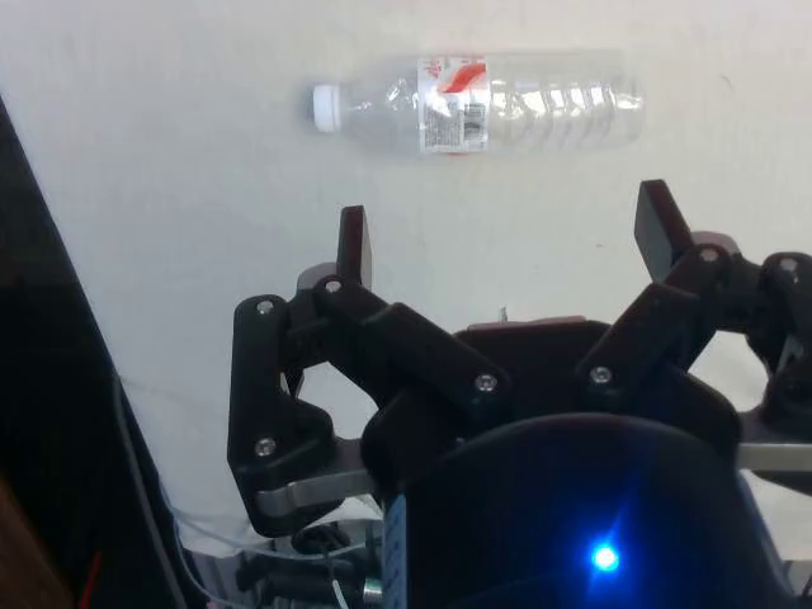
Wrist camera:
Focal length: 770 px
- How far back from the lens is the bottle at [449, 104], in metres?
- 0.514 metres.
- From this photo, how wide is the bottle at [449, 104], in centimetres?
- Roughly 6.3 centimetres.
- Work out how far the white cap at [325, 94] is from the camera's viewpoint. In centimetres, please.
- Close to 53.4 centimetres.
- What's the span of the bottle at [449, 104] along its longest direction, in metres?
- close to 0.240 metres
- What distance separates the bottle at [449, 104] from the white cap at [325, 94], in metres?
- Close to 0.088 metres.
